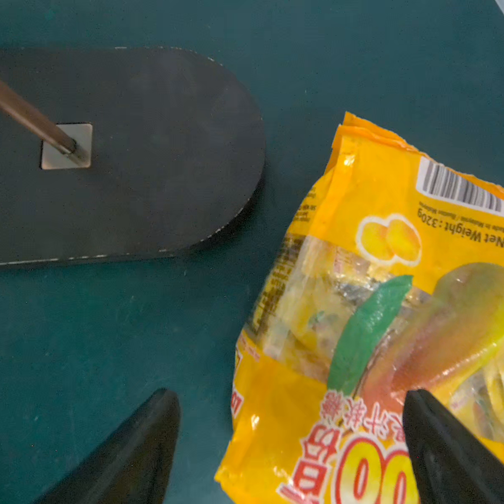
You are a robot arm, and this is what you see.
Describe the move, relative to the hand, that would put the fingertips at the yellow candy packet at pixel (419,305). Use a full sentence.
To touch the yellow candy packet at pixel (419,305), the robot must shift its gripper 2.3 inches right, 0.3 inches up and 1.6 inches forward.
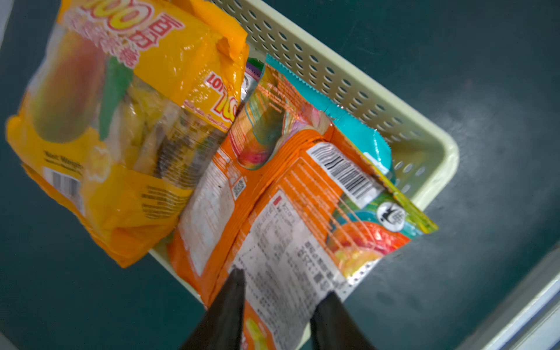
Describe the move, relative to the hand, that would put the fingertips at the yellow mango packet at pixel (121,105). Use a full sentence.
To touch the yellow mango packet at pixel (121,105), the robot must shift its gripper 3.6 inches left, 2.7 inches up and 2.2 inches forward.
